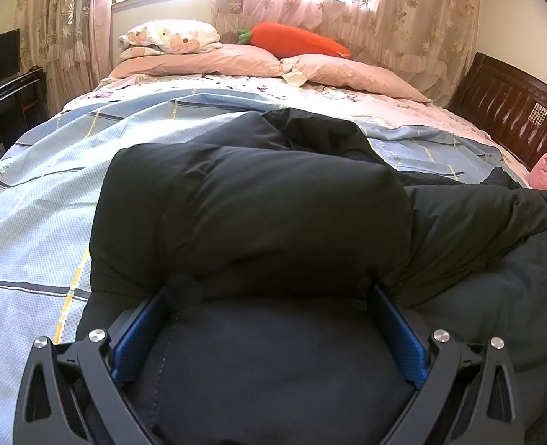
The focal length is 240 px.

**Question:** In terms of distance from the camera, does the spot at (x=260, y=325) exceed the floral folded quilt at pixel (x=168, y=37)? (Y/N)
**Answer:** N

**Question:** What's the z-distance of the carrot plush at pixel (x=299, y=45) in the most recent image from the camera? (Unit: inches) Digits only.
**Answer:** 31.9

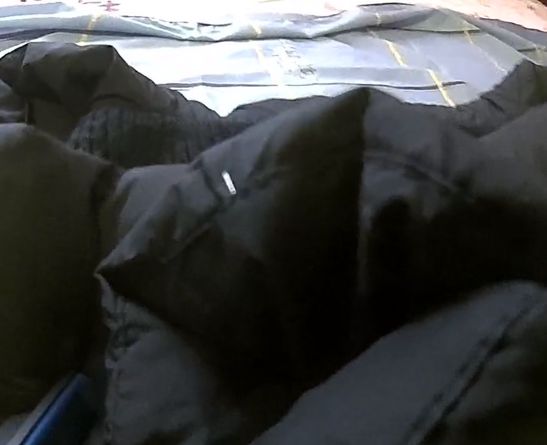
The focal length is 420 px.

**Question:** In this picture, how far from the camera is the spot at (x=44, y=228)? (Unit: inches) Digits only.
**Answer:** 3.8

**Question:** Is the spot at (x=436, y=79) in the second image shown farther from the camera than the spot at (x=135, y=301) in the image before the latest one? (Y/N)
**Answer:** Y

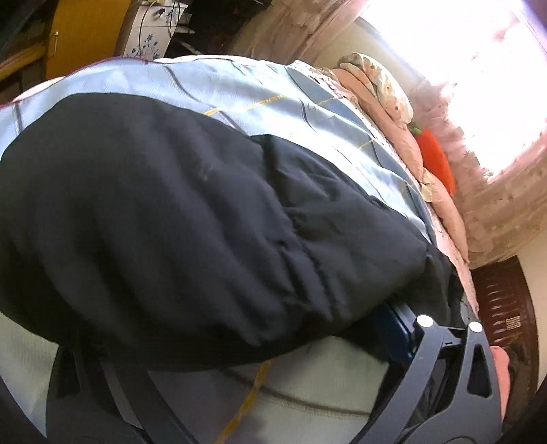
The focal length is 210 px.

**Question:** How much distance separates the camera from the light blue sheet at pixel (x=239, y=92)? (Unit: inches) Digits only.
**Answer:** 8.7

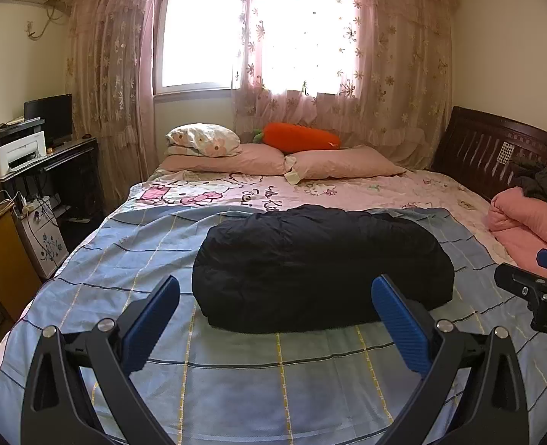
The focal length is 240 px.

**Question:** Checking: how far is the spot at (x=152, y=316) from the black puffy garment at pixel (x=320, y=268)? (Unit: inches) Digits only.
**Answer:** 13.5

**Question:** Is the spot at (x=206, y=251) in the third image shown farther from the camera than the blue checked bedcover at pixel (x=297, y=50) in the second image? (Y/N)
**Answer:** N

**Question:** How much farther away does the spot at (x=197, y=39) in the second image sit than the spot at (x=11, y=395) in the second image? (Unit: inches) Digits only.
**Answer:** 10.3

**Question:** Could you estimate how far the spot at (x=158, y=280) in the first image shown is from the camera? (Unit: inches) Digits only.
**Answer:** 3.7

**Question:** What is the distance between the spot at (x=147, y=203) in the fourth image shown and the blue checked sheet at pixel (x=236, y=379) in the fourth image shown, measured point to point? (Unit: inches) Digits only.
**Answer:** 29.4

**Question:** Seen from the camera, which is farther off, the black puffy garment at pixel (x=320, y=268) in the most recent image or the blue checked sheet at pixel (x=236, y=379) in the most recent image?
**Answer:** black puffy garment

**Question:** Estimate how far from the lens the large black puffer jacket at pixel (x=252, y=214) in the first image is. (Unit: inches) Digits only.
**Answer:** 3.4

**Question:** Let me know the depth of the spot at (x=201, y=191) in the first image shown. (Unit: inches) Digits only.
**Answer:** 3.6

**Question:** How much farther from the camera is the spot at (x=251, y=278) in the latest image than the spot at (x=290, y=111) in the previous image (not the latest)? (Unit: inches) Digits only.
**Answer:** 5.2

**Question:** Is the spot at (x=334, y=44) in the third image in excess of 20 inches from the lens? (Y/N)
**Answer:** Y

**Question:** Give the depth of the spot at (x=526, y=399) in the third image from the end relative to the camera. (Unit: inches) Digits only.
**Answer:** 1.9

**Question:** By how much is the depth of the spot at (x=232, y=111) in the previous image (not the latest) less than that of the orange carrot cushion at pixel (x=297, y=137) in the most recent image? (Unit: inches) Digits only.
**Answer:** 44.0

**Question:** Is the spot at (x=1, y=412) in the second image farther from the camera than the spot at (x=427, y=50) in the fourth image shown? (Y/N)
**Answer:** N

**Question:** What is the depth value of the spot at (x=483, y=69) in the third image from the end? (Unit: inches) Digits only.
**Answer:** 16.4

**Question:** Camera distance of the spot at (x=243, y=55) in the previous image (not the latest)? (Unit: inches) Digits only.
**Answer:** 42.5

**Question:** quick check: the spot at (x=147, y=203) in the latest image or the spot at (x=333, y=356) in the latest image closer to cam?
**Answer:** spot at (x=333, y=356) in the latest image

